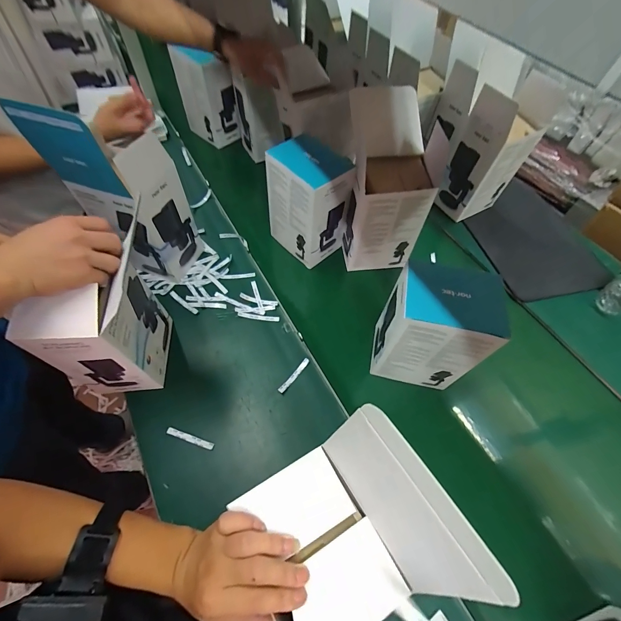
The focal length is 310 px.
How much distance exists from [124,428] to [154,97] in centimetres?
121.5

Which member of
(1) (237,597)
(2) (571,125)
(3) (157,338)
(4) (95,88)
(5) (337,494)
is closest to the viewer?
(1) (237,597)

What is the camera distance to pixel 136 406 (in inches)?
23.10

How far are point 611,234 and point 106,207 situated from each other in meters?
1.243

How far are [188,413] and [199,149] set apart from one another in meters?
0.923

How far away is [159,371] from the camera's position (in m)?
0.572

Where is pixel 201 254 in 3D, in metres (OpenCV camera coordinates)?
(-0.267, -0.137, 0.767)

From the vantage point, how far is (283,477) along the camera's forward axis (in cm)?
33.0

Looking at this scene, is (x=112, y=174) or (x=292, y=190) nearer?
(x=112, y=174)

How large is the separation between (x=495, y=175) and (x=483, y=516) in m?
0.887

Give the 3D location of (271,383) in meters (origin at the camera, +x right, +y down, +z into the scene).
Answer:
(-0.076, 0.142, 0.615)

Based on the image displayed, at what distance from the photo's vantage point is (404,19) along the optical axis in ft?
2.351

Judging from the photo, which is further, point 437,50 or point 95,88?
point 95,88

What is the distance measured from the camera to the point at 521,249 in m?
0.869

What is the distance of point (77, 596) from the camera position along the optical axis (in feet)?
0.920

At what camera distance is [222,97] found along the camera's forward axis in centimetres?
90.5

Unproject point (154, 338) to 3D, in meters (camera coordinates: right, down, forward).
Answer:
(-0.283, 0.051, 0.569)

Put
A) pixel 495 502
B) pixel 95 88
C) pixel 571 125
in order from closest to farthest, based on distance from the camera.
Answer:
1. pixel 495 502
2. pixel 95 88
3. pixel 571 125

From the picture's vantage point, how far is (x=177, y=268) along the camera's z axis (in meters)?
0.710

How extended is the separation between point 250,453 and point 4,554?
333mm

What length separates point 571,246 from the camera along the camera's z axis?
0.862 m

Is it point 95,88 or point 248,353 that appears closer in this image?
point 248,353

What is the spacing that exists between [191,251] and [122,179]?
0.243 m
